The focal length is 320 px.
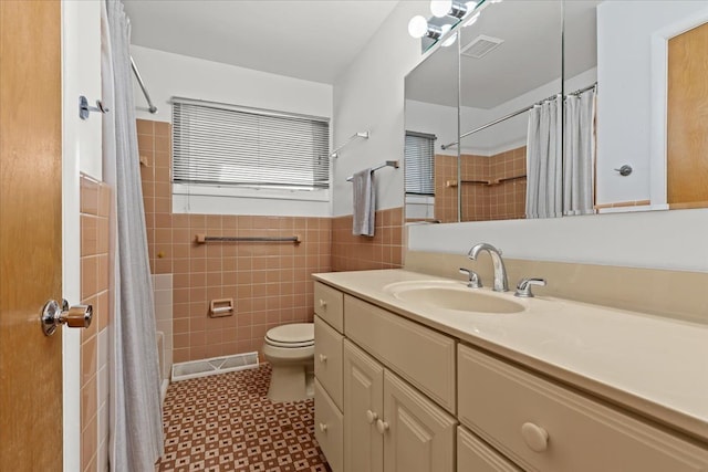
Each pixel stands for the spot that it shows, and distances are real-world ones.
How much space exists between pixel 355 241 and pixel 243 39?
155cm

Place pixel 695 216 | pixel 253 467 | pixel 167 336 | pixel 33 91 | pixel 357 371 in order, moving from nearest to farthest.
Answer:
pixel 33 91 < pixel 695 216 < pixel 357 371 < pixel 253 467 < pixel 167 336

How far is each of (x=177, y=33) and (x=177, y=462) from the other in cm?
243

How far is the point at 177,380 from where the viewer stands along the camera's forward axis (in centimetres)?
218

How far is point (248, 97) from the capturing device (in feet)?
8.11

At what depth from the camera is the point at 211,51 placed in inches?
87.8

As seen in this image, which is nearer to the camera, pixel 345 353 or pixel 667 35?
pixel 667 35

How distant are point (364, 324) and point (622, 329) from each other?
65 cm

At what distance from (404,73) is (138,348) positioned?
72.3 inches

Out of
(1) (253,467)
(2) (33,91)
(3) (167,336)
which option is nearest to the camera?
(2) (33,91)

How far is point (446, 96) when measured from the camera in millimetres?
1513

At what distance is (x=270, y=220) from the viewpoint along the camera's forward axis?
2.54m

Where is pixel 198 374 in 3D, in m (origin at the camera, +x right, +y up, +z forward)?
(-1.11, -0.99, 2.26)

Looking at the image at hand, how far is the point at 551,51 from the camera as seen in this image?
1056mm

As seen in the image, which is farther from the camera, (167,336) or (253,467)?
(167,336)

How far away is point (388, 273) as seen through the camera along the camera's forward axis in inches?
62.1

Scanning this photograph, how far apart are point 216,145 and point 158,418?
5.96 ft

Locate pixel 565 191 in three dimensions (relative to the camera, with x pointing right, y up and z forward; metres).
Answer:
(0.67, 0.14, 1.00)

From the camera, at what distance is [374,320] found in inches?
38.2

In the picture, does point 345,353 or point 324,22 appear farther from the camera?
point 324,22

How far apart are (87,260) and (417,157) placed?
56.2 inches

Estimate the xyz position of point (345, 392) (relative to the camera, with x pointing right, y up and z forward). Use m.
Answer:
(-0.03, -0.57, 1.15)

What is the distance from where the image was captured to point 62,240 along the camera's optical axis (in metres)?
0.72
